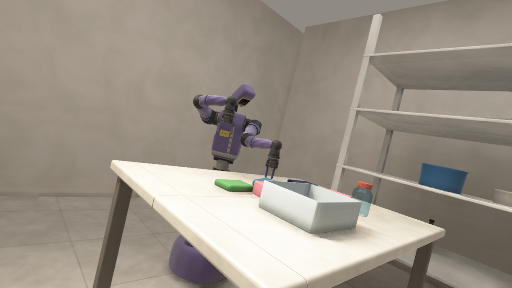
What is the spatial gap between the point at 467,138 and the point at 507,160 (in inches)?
25.98

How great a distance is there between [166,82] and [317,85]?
2.184 metres

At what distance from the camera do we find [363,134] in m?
3.320

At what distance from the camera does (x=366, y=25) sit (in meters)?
3.522

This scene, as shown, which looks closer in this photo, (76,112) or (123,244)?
(123,244)

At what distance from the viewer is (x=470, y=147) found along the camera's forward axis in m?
2.541

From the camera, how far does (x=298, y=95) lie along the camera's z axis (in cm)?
417.6

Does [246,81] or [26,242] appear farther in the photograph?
[246,81]

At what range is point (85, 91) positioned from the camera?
2563 millimetres

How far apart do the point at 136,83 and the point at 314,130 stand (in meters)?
2.451

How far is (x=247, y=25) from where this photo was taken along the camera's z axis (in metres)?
3.720

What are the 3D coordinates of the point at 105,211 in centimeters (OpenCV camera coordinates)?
(-144.2, 64.7, 248.3)

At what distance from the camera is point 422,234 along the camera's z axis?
112.3 centimetres

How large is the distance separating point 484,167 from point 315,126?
77.11 inches

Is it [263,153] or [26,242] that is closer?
[26,242]

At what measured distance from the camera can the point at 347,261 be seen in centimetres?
62.7

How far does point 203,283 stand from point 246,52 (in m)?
3.078

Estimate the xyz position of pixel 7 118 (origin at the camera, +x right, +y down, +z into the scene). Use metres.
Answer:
(-2.133, -0.219, 2.224)

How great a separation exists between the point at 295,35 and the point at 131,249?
3965 millimetres

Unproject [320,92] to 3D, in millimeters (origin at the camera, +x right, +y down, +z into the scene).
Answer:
(967, -772, 3885)

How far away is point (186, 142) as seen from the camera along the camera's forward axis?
133.86 inches

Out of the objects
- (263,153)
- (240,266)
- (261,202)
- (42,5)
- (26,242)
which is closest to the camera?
(240,266)

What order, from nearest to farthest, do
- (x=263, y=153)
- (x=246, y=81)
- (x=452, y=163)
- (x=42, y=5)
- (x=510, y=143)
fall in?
(x=510, y=143) < (x=42, y=5) < (x=452, y=163) < (x=246, y=81) < (x=263, y=153)
